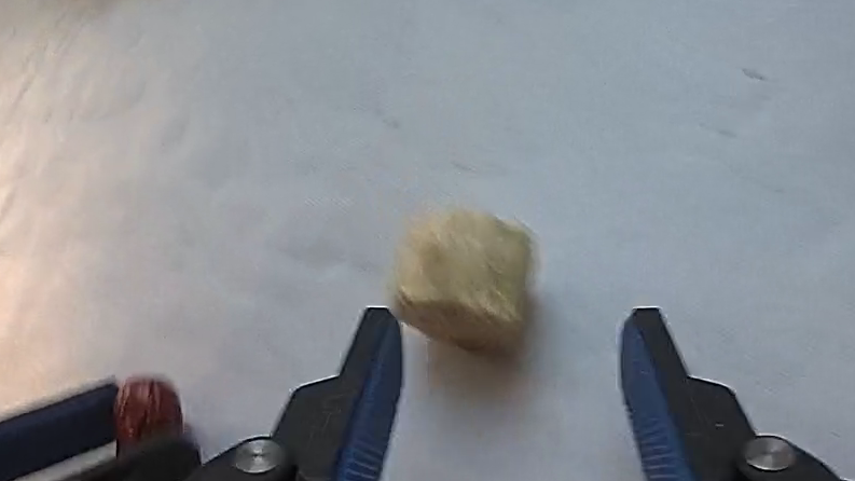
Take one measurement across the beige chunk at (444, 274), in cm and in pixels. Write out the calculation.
Real size ≈ 2.9 cm
Edge pixels: (394, 266), (528, 288)
Size in the image = √((528 - 394)² + (288 - 266)²) = 136 px
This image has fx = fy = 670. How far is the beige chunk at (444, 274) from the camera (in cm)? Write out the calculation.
Depth = focal length · real size / size in the image = 670 · 2.9 / 136 = 14.3 cm
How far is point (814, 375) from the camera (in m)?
0.127
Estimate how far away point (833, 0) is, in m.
0.174
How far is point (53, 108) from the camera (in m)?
0.257
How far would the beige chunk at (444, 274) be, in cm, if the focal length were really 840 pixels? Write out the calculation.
Depth = focal length · real size / size in the image = 840 · 2.9 / 136 = 17.9 cm
